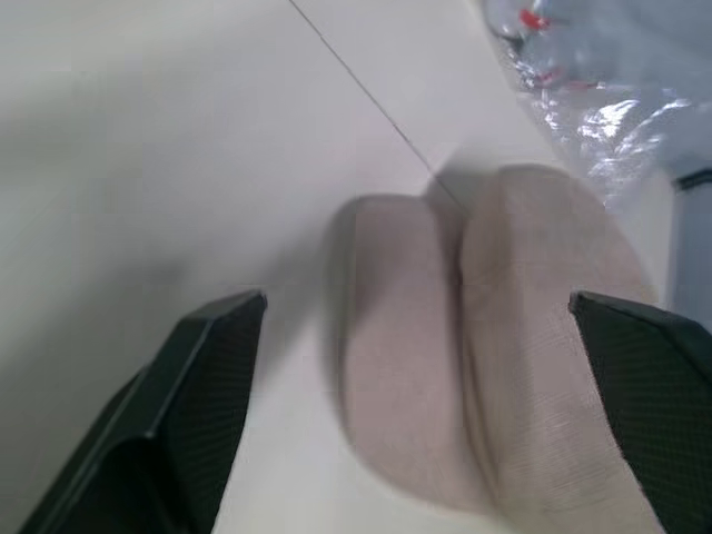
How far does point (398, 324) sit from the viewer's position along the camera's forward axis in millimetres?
188

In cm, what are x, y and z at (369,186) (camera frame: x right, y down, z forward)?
(1.1, -4.5, 24.7)

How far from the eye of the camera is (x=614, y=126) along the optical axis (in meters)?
0.460

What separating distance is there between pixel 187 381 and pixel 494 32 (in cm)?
44.5

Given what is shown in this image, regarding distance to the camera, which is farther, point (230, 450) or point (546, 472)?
point (546, 472)

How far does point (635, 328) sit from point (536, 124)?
404mm

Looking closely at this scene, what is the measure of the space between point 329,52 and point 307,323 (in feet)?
0.585

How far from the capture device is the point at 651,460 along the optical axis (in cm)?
7.4

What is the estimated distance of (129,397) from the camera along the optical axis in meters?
0.061

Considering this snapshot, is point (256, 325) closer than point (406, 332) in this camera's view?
Yes

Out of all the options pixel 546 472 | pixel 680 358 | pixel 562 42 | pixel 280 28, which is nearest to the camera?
pixel 680 358

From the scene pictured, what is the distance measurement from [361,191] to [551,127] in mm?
282

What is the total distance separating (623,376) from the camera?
0.268 feet

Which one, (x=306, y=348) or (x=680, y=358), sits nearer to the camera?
(x=680, y=358)

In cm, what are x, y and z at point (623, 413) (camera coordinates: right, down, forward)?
(5.2, 2.8, 8.2)

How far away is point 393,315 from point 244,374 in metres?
0.110

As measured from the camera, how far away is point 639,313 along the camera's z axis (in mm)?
80

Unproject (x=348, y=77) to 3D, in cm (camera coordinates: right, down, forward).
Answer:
(-0.1, -11.8, 27.3)

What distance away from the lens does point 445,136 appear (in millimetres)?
329

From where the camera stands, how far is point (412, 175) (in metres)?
0.283

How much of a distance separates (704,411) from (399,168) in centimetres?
22.9

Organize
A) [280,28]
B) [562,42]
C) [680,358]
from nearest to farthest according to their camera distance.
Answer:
1. [680,358]
2. [280,28]
3. [562,42]

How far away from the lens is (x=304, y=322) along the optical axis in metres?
0.179
